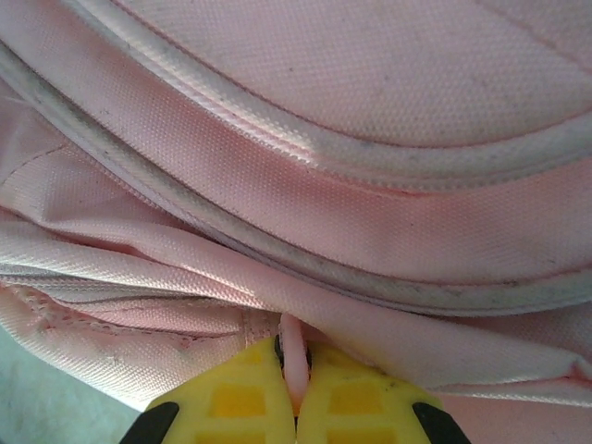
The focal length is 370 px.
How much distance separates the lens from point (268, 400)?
64 millimetres

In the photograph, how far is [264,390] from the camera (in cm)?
6.8

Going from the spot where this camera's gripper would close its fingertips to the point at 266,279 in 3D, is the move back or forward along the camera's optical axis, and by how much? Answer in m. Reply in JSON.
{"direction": "forward", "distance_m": 0.021}

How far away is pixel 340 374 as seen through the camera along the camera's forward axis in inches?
2.91

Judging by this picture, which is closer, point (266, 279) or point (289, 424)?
point (289, 424)

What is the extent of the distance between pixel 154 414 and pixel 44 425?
32.4 centimetres

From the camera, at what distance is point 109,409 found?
258mm

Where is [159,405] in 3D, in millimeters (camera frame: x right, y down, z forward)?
(-24, 31, 63)

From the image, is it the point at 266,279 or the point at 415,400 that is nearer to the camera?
the point at 415,400

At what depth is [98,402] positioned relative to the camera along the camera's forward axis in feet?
0.872

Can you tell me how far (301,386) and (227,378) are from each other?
15 millimetres

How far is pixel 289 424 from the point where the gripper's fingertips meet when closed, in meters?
0.034

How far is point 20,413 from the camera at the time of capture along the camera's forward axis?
12.38 inches

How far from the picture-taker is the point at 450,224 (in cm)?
10.3

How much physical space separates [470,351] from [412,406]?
0.061 m

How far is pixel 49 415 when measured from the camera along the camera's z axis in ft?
0.963

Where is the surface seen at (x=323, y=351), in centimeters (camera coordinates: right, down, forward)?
(0.6, 2.9, 8.4)

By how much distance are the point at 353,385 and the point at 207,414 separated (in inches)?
1.10

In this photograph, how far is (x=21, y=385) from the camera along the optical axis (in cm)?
32.0

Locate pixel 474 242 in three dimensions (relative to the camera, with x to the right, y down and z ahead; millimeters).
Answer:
(51, 5, 103)

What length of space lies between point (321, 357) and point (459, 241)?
53 mm

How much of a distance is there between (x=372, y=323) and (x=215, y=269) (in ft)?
0.169

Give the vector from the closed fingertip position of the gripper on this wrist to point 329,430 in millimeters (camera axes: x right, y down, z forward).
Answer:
(5, -3, -36)
